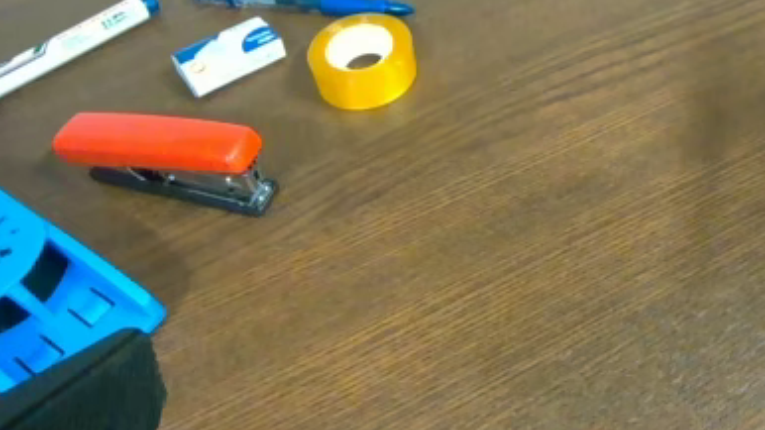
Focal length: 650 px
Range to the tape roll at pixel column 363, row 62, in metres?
Around 0.328 metres.
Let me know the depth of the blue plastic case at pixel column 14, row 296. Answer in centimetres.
Around 23.4 centimetres.
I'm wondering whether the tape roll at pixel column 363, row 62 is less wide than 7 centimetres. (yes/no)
Yes.
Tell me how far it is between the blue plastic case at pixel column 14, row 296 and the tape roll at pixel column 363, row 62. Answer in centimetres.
Around 17.5 centimetres.
